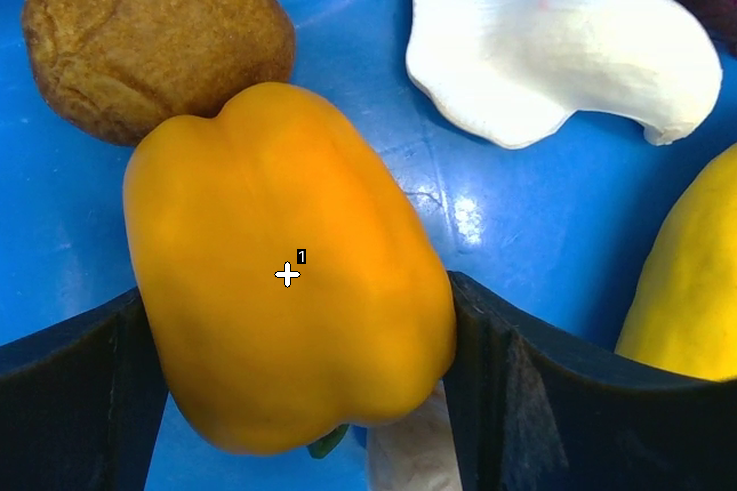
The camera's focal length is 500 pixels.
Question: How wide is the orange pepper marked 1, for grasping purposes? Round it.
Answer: 6 cm

